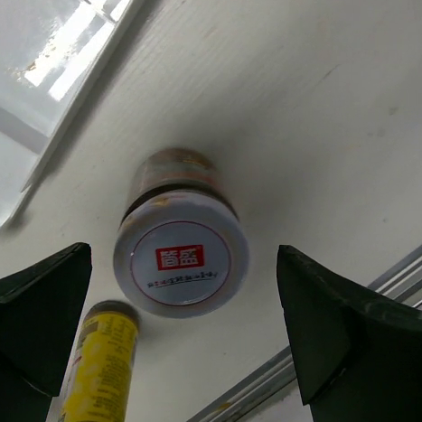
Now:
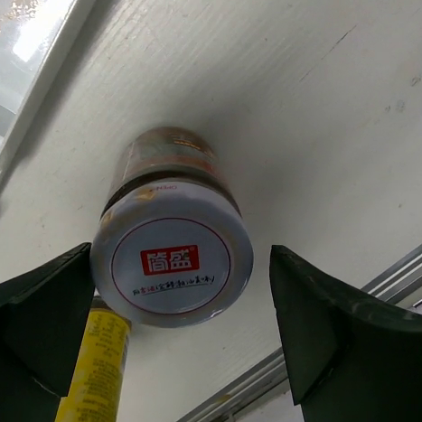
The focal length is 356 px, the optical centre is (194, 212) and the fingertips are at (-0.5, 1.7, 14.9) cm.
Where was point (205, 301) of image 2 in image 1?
[209, 294]
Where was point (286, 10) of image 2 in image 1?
[279, 50]
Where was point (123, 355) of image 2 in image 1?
[132, 353]
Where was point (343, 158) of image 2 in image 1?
[332, 177]
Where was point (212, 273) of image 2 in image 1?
[215, 269]
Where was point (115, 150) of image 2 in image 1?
[129, 168]
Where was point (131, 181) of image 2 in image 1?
[147, 192]
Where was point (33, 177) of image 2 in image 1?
[57, 191]
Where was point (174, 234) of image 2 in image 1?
[184, 235]
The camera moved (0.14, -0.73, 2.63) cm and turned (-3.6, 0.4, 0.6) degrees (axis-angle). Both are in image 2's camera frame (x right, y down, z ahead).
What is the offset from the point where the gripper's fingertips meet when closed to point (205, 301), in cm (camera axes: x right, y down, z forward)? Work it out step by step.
In image 1: (209, 294)
Lens distortion: small
Corrected for the turn = (209, 294) rotated by (3.6, -0.4, -0.6) degrees = (207, 271)
Parallax in y = 271 - 301 = -30 px
Pixels from centre = 271 - 212 = 59 px
Depth = (focal length * move down - pixels from centre * move ahead) / parallax = (356 * (-0.73) - 59 * 2.63) / (-30) = (-259.88 - 155.17) / (-30) = -415.05 / (-30) = 13.8 cm
Right of the camera = (x - centre x) * depth / focal length = (205 - 194) * 13.8 / 356 = 0.4 cm
Down from the camera = (y - centre y) * depth / focal length = (301 - 212) * 13.8 / 356 = 3.5 cm
From the fingertips = (right, down, depth) - fingertips = (0.4, 3.5, 13.8) - (-0.5, 1.7, 14.9) = (0.9, 1.8, -1.1) cm
If I closed now, would that point be between the fingertips? yes
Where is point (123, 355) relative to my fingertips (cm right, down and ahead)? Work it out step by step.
In image 1: (132, 353)
Lens distortion: small
Corrected for the turn = (132, 353) rotated by (3.6, -0.4, -0.6) degrees = (132, 329)
Parallax in y = 329 - 355 = -26 px
Pixels from centre = 329 - 212 = 117 px
Depth = (focal length * move down - pixels from centre * move ahead) / parallax = (356 * (-0.73) - 117 * 2.63) / (-26) = (-259.88 - 307.71) / (-26) = -567.59 / (-26) = 21.8 cm
Right of the camera = (x - centre x) * depth / focal length = (123 - 194) * 21.8 / 356 = -4.3 cm
Down from the camera = (y - centre y) * depth / focal length = (355 - 212) * 21.8 / 356 = 8.8 cm
From the fingertips = (right, down, depth) - fingertips = (-4.3, 8.8, 21.8) - (-0.5, 1.7, 14.9) = (-3.8, 7.1, 6.9) cm
If I closed now, would that point be between the fingertips? no
